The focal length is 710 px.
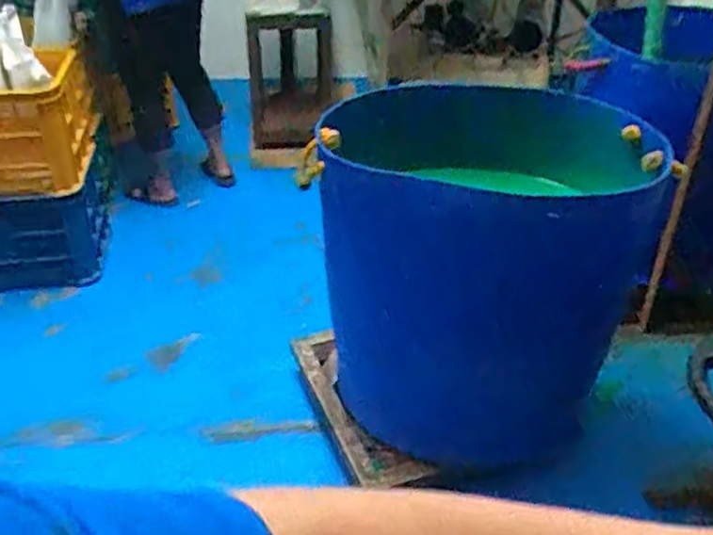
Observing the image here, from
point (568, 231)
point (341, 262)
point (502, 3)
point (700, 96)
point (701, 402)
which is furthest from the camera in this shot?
point (502, 3)

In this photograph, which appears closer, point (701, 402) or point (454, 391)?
point (454, 391)

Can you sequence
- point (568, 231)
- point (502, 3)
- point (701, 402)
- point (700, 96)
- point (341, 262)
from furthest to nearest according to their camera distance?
1. point (502, 3)
2. point (701, 402)
3. point (700, 96)
4. point (341, 262)
5. point (568, 231)

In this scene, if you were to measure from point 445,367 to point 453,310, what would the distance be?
153 mm

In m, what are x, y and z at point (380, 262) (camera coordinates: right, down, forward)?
(0.047, -0.010, 1.415)

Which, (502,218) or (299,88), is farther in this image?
(299,88)

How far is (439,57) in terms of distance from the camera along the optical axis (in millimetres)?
2860

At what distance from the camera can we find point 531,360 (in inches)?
55.70

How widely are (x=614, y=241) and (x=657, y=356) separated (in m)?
0.769

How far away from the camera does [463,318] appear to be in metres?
1.420

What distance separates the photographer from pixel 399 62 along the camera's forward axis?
8.989ft

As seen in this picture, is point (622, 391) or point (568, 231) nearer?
point (568, 231)

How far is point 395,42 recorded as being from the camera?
2631 mm

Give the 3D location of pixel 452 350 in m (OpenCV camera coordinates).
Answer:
(0.200, 0.174, 1.491)

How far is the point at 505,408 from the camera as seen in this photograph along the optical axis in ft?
4.880

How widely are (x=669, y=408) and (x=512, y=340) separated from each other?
0.661m

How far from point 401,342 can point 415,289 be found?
0.175 m

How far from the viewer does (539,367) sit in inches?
55.83

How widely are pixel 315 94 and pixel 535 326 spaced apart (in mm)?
1779

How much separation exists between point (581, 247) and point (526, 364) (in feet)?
0.993

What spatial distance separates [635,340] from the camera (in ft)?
6.261

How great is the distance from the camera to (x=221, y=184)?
2571 millimetres

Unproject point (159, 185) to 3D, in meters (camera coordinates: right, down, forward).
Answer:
(-0.657, -0.275, 2.381)
